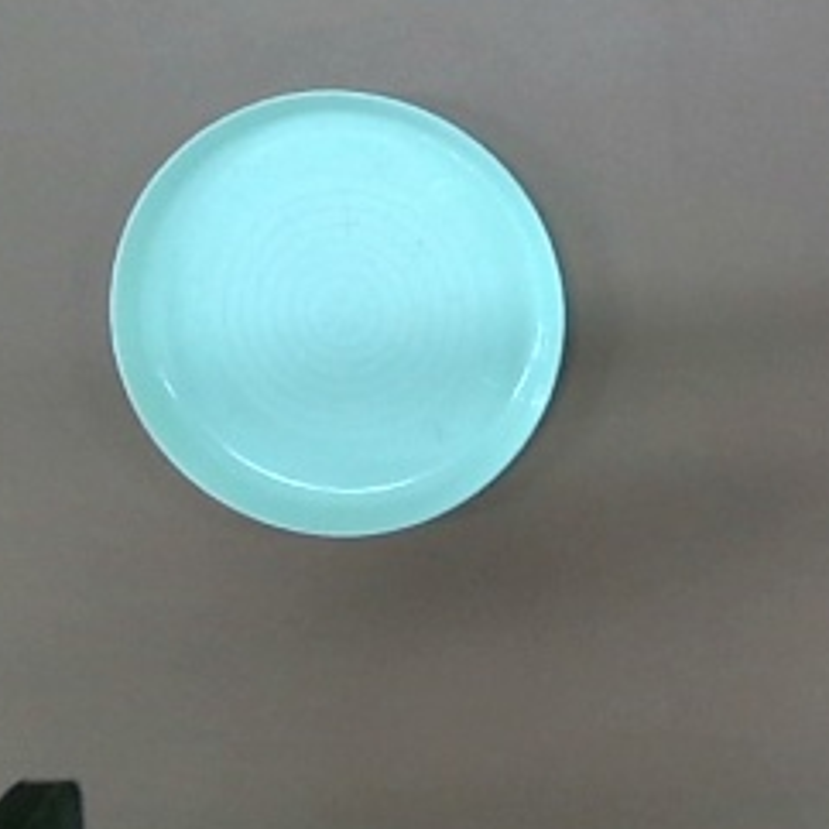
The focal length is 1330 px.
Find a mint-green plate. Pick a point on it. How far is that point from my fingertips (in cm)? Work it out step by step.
Where the fingertips would meet: at (478, 807), depth ≈ 16.4 cm
Mint-green plate: at (333, 289), depth ≈ 55.0 cm
Ahead = object depth − fingertip depth = 55.0 − 16.4 = 38.6 cm
Right of the fingertips ≈ -8.4 cm
Down from the fingertips ≈ -6.9 cm
Distance = √(ahead² + right² + down²) = √(38.6² + (-8.4)² + (-6.9)²) = 40.1 cm
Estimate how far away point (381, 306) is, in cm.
55.2
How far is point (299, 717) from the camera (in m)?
0.587
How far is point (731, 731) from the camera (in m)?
0.591
